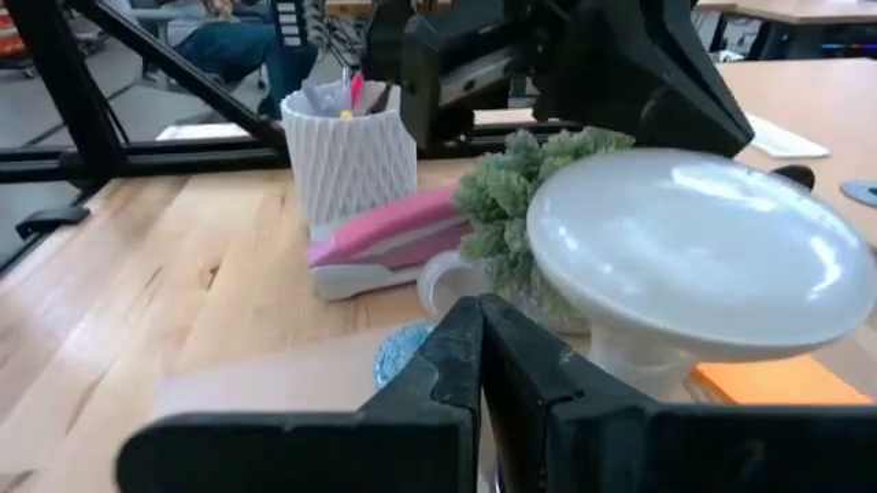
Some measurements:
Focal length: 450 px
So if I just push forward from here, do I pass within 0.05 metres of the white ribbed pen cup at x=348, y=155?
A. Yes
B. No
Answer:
B. No
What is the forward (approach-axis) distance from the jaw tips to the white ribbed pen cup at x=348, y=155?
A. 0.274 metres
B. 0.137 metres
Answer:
A. 0.274 metres
